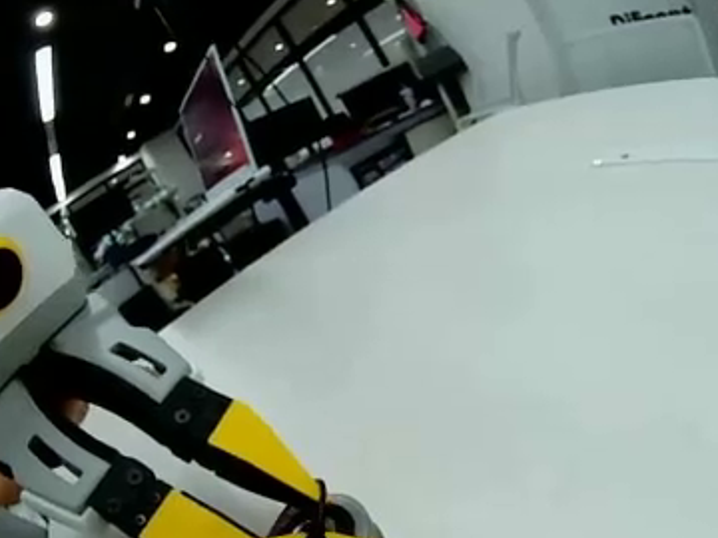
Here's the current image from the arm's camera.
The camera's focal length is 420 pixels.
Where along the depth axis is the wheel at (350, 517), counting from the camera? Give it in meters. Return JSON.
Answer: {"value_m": 0.121}
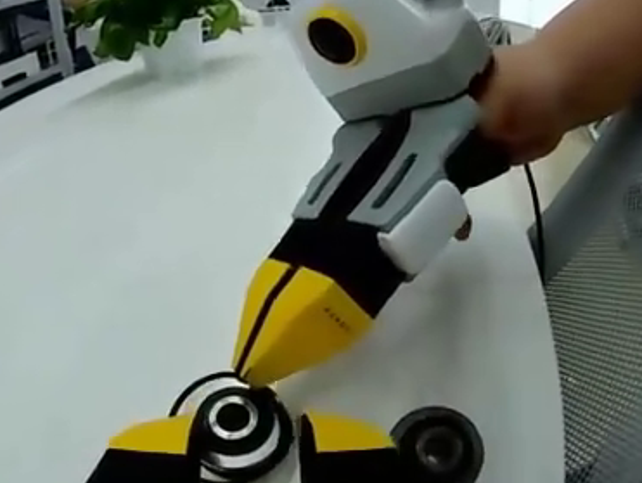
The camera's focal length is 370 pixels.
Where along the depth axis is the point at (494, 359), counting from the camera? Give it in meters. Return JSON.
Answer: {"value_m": 0.173}
